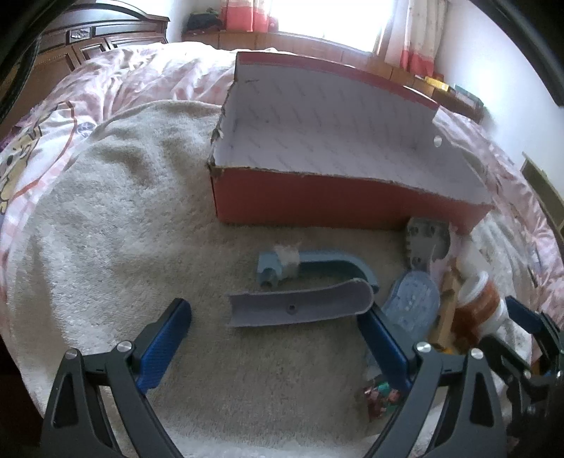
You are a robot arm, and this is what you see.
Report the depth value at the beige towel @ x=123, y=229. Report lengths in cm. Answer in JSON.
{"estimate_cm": 13}
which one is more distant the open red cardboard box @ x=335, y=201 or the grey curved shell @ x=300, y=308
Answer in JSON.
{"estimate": "open red cardboard box"}
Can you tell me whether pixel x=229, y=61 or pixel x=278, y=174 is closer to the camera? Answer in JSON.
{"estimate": "pixel x=278, y=174"}
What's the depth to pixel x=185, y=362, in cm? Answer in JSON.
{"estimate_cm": 10}
